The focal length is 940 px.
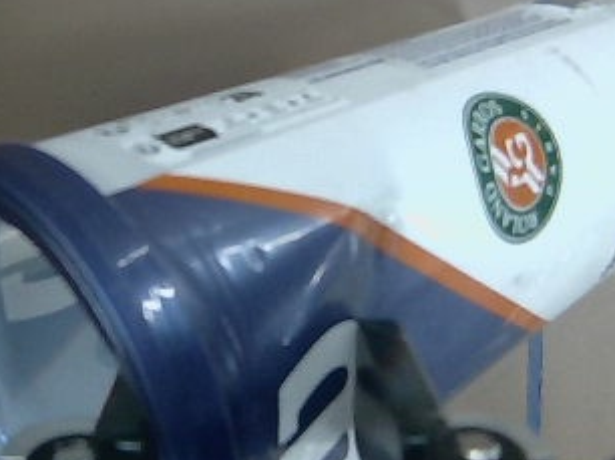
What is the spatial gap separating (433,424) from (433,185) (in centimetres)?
5.5

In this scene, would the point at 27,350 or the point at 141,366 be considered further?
the point at 27,350

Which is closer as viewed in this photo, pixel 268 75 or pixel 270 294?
pixel 270 294

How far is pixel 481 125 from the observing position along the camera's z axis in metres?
0.185

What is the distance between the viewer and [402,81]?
0.184m

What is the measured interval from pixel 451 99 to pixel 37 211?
0.091 m

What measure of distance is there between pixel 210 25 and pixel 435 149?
6.9cm

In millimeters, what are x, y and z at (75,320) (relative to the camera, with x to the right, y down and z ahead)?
(-44, 17, 178)

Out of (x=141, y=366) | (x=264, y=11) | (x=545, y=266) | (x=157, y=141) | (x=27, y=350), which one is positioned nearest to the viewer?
(x=141, y=366)

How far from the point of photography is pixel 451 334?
6.80 inches

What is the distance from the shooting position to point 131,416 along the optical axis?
0.404 ft

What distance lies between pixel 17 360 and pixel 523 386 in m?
0.243

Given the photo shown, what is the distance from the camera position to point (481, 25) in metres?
0.224

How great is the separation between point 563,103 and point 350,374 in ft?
0.281

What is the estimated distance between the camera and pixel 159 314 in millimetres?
124

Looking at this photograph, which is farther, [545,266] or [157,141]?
[545,266]

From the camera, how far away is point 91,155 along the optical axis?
136 mm

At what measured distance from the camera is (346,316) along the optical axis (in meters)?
0.150

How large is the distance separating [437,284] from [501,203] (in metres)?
0.025

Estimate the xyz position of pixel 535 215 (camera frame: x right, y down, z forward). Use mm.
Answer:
(44, -3, 189)

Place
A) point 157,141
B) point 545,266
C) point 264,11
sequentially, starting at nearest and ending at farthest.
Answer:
point 157,141
point 545,266
point 264,11

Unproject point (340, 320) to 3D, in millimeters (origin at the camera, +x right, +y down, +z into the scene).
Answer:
(5, 14, 149)

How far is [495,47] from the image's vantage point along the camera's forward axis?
0.210 meters
